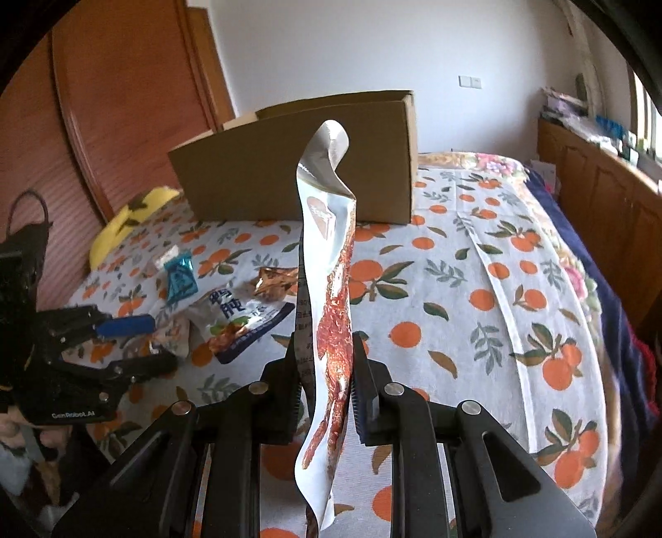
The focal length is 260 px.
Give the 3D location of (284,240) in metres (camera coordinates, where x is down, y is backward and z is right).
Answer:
(-0.035, -0.262, -0.041)

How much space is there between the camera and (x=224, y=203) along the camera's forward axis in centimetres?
30.5

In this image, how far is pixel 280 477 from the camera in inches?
3.94

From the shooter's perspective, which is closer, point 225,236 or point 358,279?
point 358,279

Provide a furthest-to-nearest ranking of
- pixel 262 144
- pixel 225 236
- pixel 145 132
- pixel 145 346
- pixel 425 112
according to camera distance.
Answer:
pixel 425 112, pixel 145 132, pixel 225 236, pixel 262 144, pixel 145 346

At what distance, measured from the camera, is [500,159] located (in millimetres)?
910

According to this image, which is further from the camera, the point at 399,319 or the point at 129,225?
the point at 129,225

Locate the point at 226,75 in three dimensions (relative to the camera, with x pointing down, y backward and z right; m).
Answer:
(-1.734, -1.609, -0.850)

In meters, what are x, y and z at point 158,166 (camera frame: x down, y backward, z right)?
(-0.425, -0.790, -0.658)

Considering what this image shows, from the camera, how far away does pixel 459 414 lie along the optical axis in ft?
0.20

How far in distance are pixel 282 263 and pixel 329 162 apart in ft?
0.50

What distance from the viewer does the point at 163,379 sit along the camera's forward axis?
6.11 inches

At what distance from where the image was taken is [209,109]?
0.96 m

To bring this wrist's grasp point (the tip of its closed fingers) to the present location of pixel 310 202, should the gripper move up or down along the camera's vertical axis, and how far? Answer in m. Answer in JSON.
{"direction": "up", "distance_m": 0.061}

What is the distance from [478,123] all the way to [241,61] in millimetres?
1963

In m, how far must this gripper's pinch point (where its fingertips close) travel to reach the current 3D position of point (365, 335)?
0.04

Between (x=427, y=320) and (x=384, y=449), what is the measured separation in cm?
8.8

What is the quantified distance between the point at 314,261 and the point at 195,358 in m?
0.15

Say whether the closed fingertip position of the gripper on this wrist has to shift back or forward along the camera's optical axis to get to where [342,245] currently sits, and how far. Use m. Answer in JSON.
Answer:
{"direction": "back", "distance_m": 0.044}

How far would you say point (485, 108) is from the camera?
1287mm

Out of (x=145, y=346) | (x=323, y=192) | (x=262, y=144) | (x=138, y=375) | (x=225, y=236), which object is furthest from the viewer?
(x=225, y=236)

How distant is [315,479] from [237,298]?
0.482ft

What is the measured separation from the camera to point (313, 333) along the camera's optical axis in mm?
76

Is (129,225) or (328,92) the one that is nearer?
(129,225)

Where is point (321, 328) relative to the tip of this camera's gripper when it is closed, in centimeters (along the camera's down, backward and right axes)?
(-2.0, 5.1, -0.2)

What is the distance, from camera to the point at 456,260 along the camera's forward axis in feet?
0.64

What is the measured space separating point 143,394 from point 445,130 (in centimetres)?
210.0
